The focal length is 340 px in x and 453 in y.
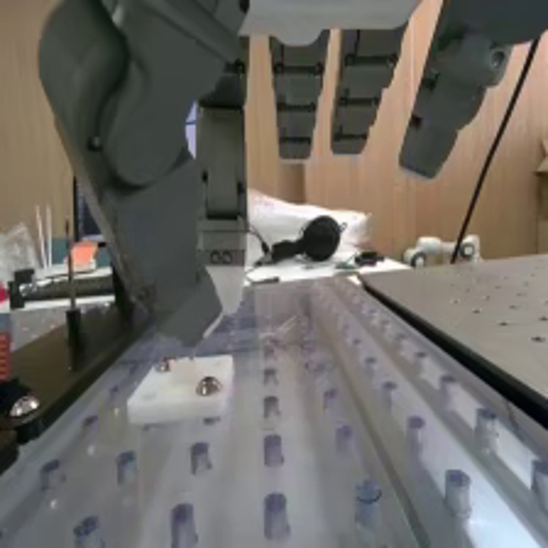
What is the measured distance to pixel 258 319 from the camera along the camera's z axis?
0.24m

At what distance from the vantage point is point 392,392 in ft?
0.45

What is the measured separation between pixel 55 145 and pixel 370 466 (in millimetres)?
3183

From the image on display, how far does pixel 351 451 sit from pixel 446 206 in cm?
299.4

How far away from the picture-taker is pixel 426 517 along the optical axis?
0.08 metres

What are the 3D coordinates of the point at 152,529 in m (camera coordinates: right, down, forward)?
(-0.032, 0.050, 0.085)

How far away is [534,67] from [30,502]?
3518 millimetres

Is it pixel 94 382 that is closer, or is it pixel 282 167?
pixel 94 382

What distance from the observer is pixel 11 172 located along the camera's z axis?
2.65m

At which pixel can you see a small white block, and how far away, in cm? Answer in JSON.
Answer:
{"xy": [160, 397], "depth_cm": 13.4}

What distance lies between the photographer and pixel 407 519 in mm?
82

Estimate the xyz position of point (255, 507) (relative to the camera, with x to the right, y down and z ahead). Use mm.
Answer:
(-6, 47, 89)

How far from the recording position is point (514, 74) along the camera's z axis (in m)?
2.64

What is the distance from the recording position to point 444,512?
0.271ft

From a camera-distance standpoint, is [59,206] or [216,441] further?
[59,206]

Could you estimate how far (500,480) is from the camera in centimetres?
9.0

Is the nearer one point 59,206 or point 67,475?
point 67,475

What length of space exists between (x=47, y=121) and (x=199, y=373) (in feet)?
10.35
